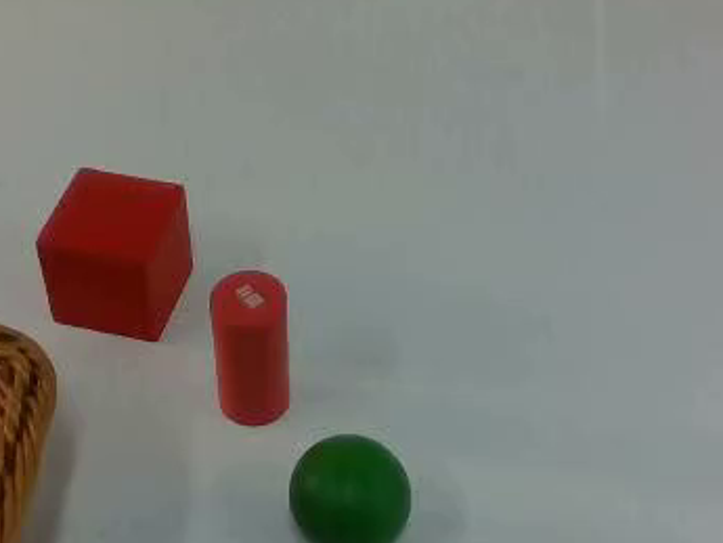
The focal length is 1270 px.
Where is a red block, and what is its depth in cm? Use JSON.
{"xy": [114, 246], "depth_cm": 51.1}
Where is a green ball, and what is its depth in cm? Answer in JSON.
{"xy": [346, 487], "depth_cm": 44.4}
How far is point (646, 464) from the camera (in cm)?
48.9
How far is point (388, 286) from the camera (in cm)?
55.9
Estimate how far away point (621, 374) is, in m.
0.52
